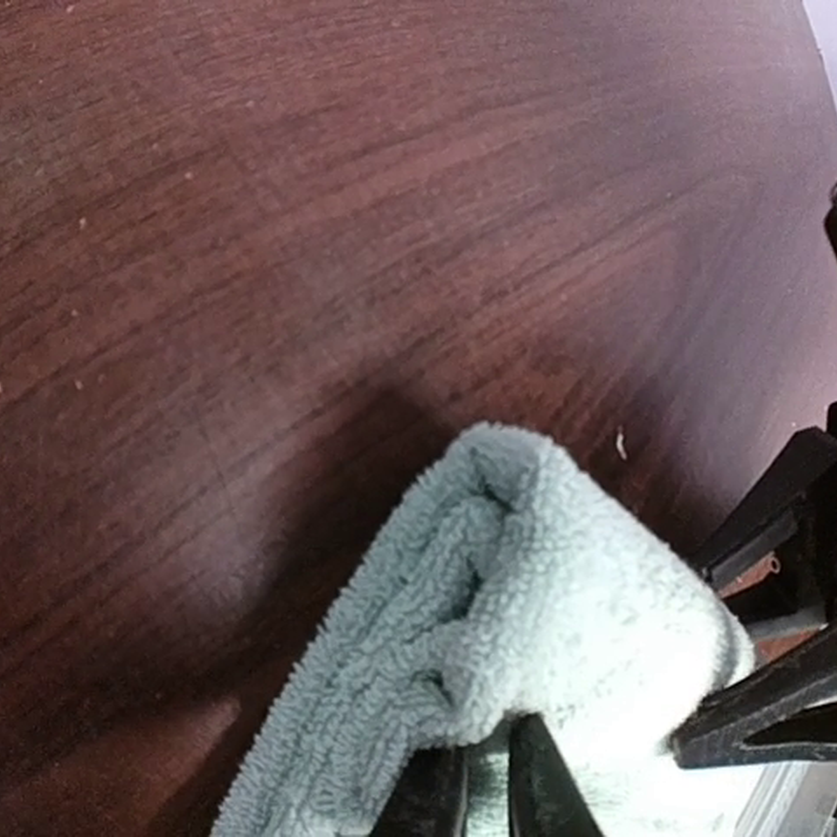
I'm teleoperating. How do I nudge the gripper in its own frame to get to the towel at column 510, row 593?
right 0.3 cm; up 3.3 cm; forward 0.2 cm

